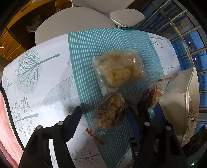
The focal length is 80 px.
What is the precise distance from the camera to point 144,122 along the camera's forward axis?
7.4 cm

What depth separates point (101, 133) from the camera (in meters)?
0.125

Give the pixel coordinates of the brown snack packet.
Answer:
(111, 112)

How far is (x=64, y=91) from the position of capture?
119 mm

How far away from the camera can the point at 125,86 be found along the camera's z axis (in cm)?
14.3

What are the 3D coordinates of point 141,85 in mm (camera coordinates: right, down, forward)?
(80, -5, 152)

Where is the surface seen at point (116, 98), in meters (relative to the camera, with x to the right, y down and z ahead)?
(0.020, 0.015, 0.111)

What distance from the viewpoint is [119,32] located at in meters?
0.152

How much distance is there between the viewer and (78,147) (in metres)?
0.113

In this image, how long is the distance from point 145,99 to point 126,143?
4.00 inches

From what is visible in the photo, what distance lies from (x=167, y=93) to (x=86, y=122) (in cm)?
17.6

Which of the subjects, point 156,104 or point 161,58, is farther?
point 161,58

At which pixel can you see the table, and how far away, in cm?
(54, 42), 11.9 cm

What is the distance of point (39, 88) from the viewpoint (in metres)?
0.108

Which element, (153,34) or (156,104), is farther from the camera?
(153,34)

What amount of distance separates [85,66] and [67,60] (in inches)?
1.42

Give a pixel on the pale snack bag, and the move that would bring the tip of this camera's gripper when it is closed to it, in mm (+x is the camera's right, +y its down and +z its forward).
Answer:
(118, 69), offset (22, -61, -23)

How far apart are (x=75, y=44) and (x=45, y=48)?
0.214 ft

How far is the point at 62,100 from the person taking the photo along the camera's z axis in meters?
0.117
